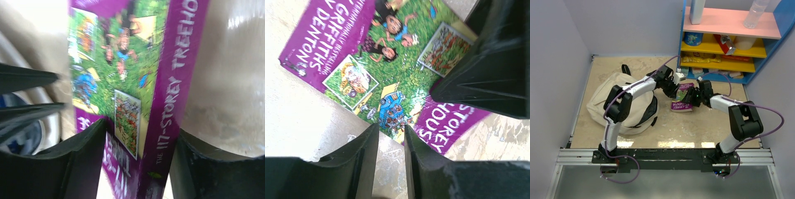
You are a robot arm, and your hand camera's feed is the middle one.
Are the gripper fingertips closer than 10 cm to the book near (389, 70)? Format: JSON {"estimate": true}
